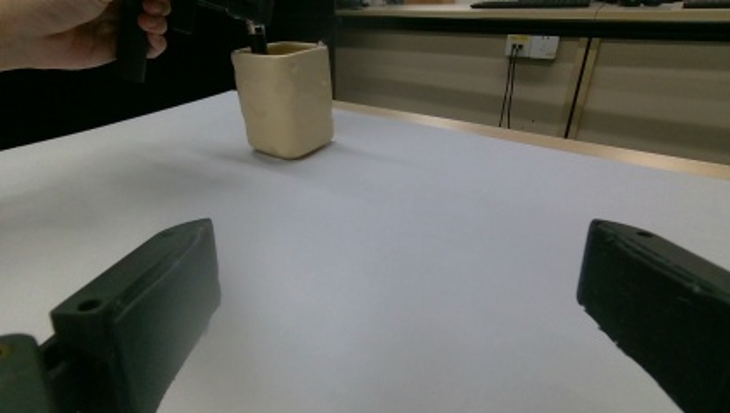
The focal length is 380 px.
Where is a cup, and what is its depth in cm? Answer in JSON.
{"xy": [283, 78], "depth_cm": 35.8}
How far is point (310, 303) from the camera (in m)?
0.224
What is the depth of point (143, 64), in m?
0.347
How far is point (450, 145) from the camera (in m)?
0.429
